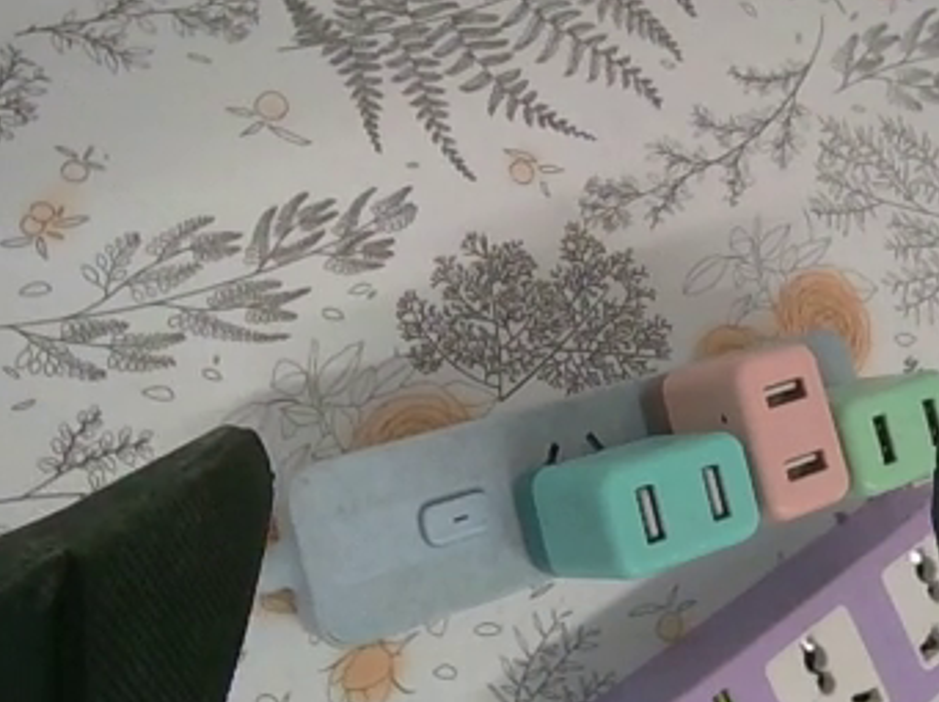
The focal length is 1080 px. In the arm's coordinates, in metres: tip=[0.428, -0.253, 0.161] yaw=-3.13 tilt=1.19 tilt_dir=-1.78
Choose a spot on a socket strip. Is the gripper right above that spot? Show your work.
Socket strip: pixel (378, 532)
Spot straight below the gripper: (361, 513)
Error right in the image ~ 0.004 m
Error up in the image ~ -0.004 m
Image right, in the arm's axes = (cos(yaw), sin(yaw)) = (cos(-3.13), sin(-3.13)) = (-1.000, -0.012)
Image up, in the arm's axes = (-sin(yaw), cos(yaw)) = (0.012, -1.000)
Move = error right * image right + error up * image up = 0.004 * (-1.000, -0.012) + (-0.004) * (0.012, -1.000) = (-0.004, 0.004) m
Target = tip + move = (0.428, -0.253) + (-0.004, 0.004) = (0.424, -0.249) m
Length of the move = sqrt((-0.004)**2 + 0.004**2) = 0.006 m
Lined up (within 0.02 m)? 0.006 < 0.02, so yes
